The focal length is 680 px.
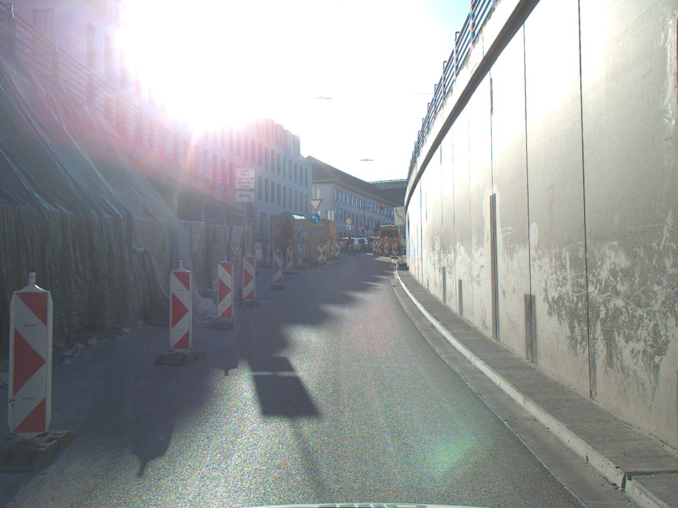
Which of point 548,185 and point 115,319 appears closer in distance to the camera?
point 548,185

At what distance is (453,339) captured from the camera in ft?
37.0

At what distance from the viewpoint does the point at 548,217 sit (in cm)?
795

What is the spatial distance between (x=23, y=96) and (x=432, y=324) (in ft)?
27.9

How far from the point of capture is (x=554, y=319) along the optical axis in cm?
783

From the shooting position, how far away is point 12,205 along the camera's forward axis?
26.8 feet

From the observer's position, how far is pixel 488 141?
36.3 feet

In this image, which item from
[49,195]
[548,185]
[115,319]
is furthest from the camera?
[115,319]

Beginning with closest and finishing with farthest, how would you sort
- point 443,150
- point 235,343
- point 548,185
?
point 548,185
point 235,343
point 443,150

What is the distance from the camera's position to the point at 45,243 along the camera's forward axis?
8850 mm

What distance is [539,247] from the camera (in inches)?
329

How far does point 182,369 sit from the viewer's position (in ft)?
28.4

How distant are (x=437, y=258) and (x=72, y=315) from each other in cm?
1056

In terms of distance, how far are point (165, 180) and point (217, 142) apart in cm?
4468

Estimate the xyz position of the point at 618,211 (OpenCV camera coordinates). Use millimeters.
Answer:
(2422, -351, 5945)

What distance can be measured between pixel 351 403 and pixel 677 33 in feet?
14.1

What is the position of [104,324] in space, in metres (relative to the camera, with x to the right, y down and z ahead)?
(-3.74, 1.08, 10.92)

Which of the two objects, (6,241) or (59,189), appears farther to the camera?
(59,189)

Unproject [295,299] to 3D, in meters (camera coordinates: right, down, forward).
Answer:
(-1.16, 1.18, 18.44)

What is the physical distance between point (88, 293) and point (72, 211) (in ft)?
3.81

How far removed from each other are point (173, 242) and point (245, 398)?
363 inches

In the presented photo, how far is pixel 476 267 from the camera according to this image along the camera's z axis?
40.4 ft

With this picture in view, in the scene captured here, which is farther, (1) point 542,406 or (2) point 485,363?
(2) point 485,363
